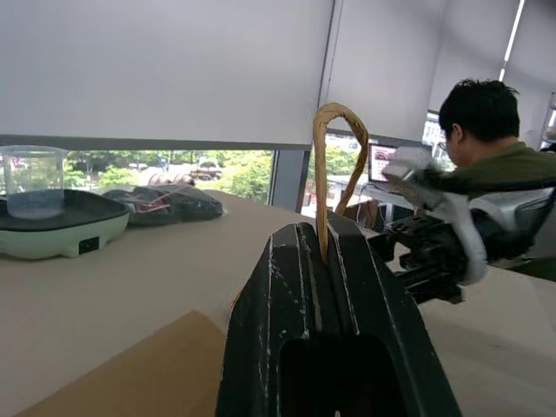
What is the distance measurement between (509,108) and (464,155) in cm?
15.8

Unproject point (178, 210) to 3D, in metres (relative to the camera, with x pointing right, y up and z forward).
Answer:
(-0.178, -0.006, 0.619)

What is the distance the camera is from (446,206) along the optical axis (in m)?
0.25

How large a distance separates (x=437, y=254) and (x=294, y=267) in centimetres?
22.3

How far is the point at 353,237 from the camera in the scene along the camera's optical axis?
2.93 inches

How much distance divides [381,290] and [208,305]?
33.5 centimetres

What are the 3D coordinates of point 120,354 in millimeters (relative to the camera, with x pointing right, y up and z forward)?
(-126, -119, 273)

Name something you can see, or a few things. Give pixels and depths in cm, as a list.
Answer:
- person (486, 131): 91.6 cm

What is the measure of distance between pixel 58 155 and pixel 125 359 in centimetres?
35.8

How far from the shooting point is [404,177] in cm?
24.4

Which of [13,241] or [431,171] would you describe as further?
[13,241]

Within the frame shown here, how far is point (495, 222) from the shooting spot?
25.7 centimetres

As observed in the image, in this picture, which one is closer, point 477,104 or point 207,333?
point 207,333

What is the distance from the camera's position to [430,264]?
257 millimetres

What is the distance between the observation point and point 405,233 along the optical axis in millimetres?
275

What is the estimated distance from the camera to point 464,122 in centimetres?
94.0

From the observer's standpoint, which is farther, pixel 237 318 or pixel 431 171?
pixel 431 171

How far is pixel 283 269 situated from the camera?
0.220ft
